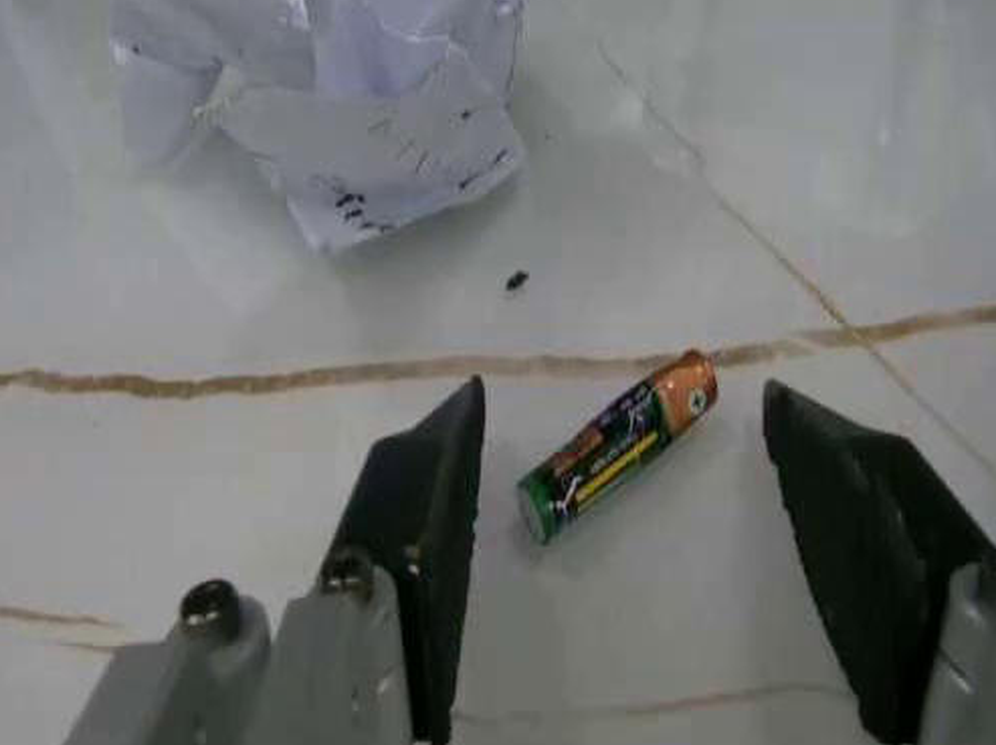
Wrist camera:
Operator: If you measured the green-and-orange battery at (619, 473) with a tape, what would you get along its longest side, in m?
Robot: Approximately 0.048 m.
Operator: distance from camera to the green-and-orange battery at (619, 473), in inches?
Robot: Its depth is about 5.2 in.
